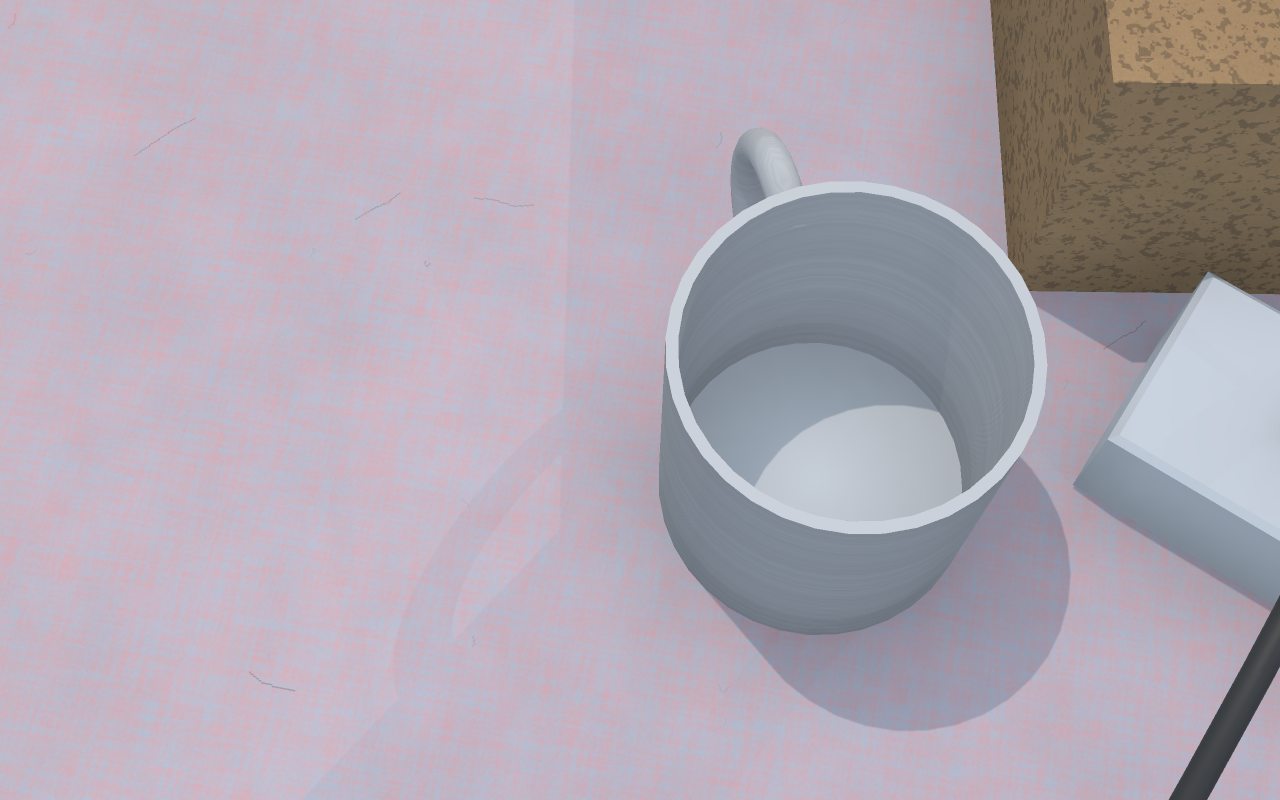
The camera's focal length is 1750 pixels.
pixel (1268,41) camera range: 0.56 meters
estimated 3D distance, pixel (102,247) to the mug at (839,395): 0.23 meters
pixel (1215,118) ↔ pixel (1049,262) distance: 0.09 meters
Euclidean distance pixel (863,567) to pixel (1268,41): 0.25 meters
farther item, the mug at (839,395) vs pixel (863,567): the mug at (839,395)
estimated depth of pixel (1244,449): 0.46 meters
